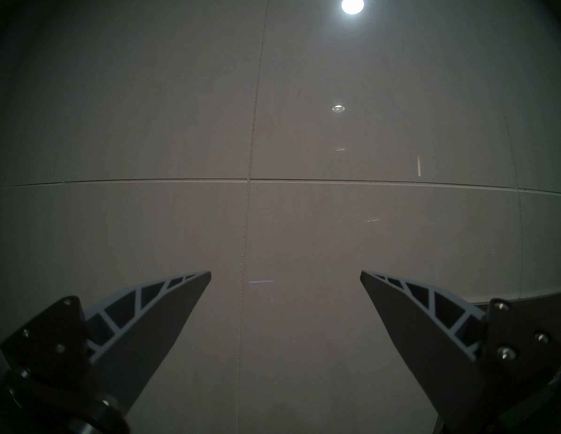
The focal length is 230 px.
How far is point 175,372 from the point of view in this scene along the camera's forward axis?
0.235 meters

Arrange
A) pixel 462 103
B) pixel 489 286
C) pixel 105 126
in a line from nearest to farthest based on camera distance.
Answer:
pixel 489 286 → pixel 462 103 → pixel 105 126

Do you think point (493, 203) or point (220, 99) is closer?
point (493, 203)

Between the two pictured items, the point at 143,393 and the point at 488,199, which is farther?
the point at 143,393

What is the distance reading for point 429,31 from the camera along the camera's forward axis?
232 millimetres

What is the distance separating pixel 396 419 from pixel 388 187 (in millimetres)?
243

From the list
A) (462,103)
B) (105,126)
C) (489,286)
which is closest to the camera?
(489,286)

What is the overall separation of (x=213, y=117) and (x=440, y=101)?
0.260m

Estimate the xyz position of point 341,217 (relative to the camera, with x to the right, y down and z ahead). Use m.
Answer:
(0.062, 0.001, 0.226)

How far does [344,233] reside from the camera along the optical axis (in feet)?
0.736

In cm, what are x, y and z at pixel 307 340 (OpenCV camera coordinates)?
(2.7, 12.2, 21.8)

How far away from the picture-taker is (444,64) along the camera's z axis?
22.5cm

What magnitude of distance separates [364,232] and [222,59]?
27.4cm

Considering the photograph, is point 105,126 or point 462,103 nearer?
point 462,103

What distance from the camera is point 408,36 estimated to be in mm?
236

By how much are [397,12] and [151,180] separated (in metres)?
0.386

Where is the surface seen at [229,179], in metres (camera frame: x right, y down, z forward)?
(-0.056, -0.041, 0.250)

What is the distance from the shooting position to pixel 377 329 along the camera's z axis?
20.9 centimetres

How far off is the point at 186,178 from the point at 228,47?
0.596 feet

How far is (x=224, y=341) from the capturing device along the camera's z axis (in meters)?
0.230

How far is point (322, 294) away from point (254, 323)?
75 millimetres

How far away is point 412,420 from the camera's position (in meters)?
0.190

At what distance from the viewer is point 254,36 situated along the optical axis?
0.266 metres
